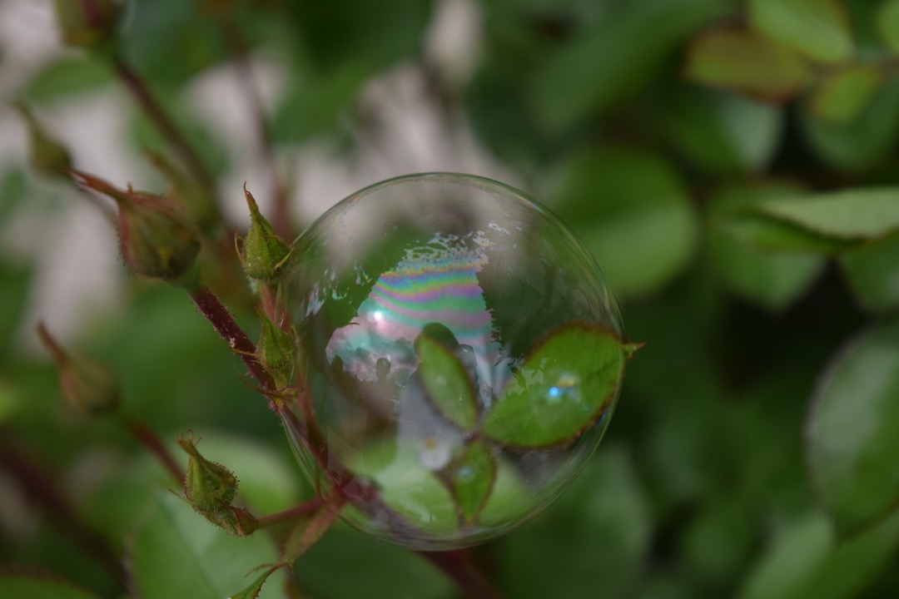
the green flower bud at pixel x=152, y=233 grip opening (inches): 0.4
the transparent bubble film grip opening (inches): 1.9
est. length of the green flower bud at pixel x=152, y=233 (inches): 0.8
distance camera to the transparent bubble film (inches): 6.8
depth reading for the green flower bud at pixel x=152, y=233 (inches): 6.7
